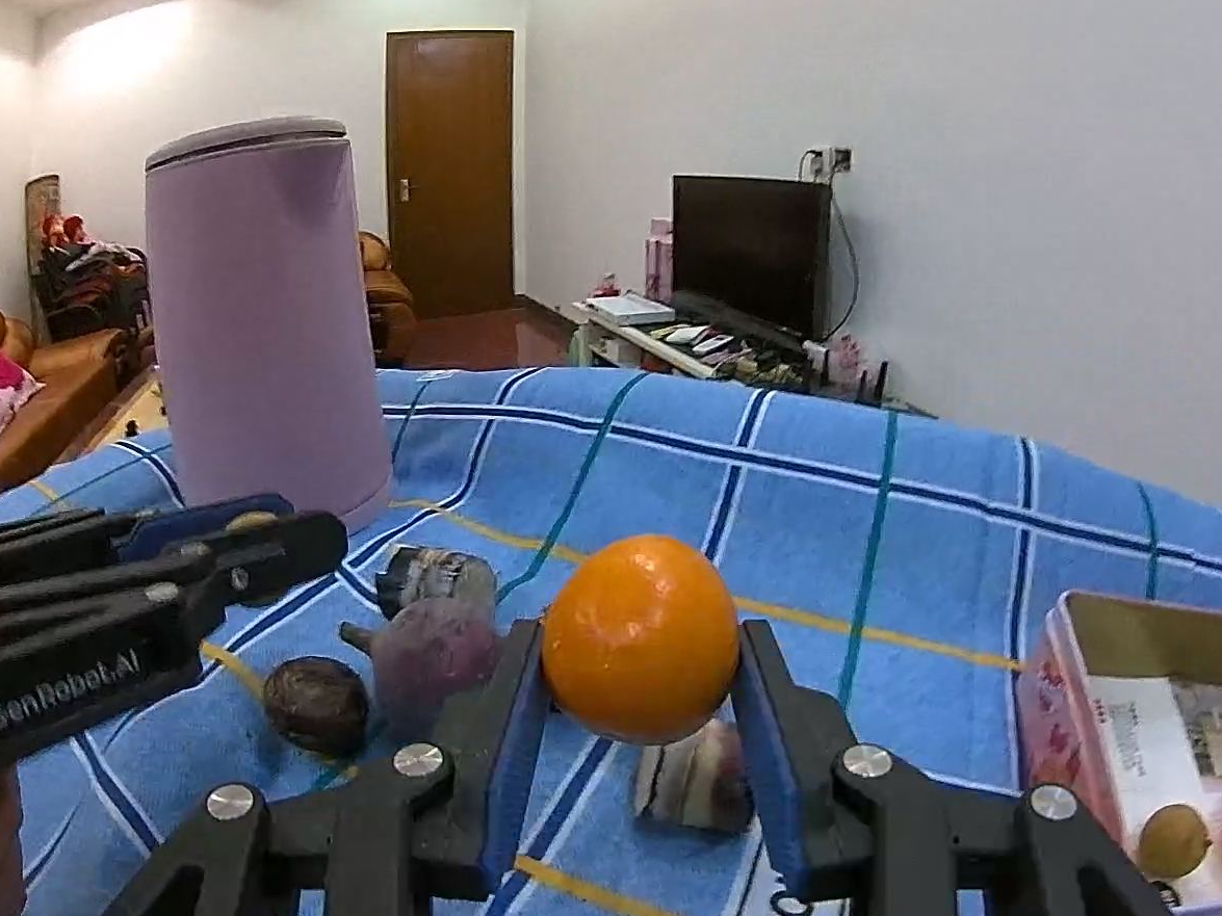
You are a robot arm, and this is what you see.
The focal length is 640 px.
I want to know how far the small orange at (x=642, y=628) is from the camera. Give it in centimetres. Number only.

10.1

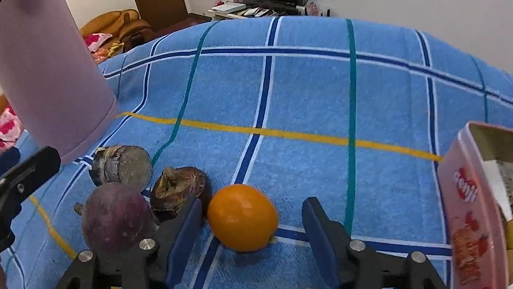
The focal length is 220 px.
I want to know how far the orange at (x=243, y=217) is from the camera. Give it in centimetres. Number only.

10.4

